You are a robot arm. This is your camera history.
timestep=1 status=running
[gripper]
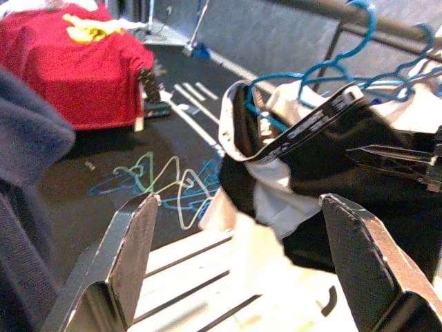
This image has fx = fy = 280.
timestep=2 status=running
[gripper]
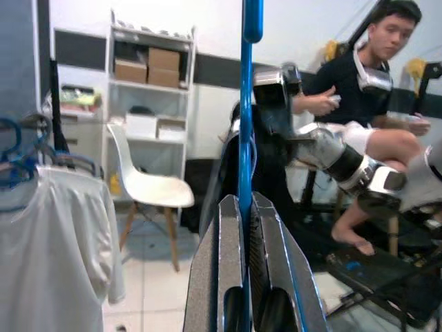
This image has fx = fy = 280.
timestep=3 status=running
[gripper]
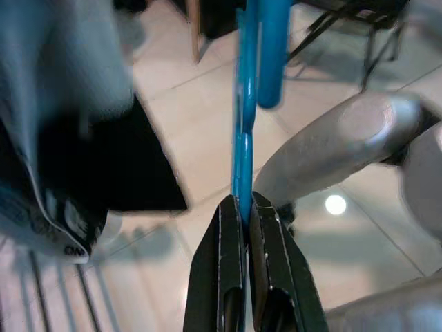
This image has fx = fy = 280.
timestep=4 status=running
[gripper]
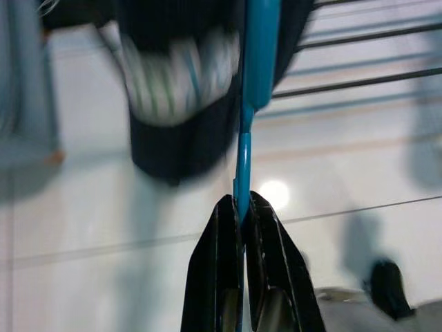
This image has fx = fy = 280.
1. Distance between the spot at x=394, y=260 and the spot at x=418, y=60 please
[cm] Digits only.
53.0
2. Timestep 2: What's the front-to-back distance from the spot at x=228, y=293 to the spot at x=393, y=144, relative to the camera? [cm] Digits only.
99.9
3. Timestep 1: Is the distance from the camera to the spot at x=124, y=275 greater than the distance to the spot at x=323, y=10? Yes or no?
no
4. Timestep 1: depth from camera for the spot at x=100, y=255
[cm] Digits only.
7.3
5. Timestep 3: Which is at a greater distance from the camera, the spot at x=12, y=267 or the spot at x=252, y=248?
spot at x=12, y=267
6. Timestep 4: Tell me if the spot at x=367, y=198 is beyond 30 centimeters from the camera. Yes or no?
yes
